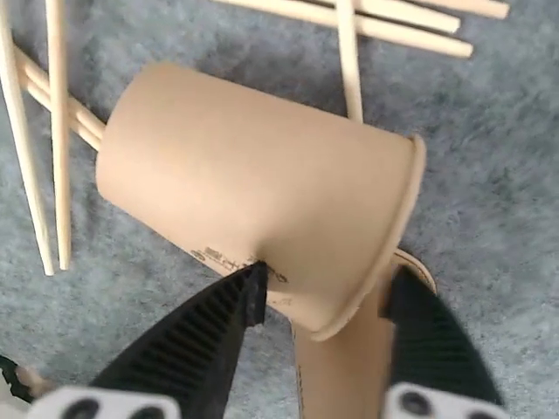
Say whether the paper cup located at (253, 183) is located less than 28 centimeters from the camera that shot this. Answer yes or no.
yes
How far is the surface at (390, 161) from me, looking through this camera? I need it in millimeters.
approximately 109 millimeters
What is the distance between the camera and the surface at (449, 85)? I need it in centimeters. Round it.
approximately 14 centimeters
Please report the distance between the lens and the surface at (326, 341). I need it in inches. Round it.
approximately 6 inches
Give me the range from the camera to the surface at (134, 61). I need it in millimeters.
approximately 148 millimeters
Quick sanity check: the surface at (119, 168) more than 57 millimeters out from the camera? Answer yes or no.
yes
